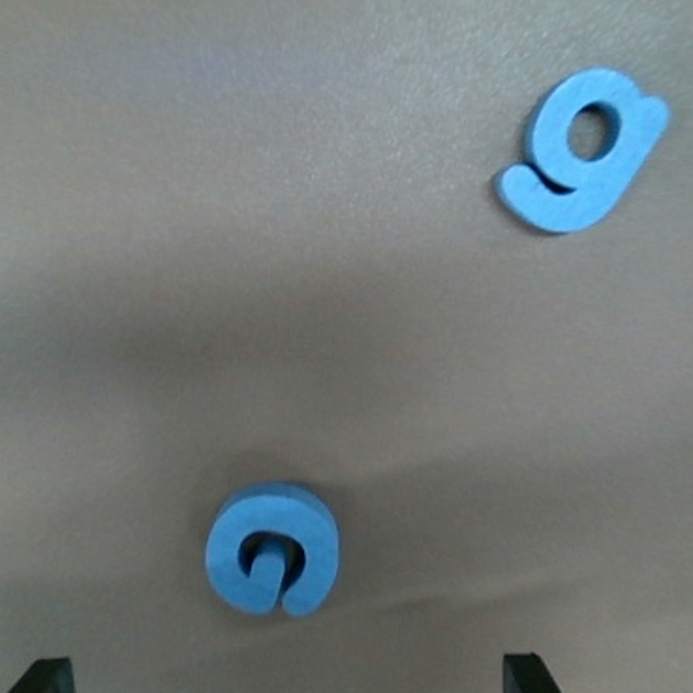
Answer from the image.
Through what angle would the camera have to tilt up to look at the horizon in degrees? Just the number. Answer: 79
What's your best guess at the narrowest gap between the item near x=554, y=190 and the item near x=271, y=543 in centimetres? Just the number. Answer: 7.7
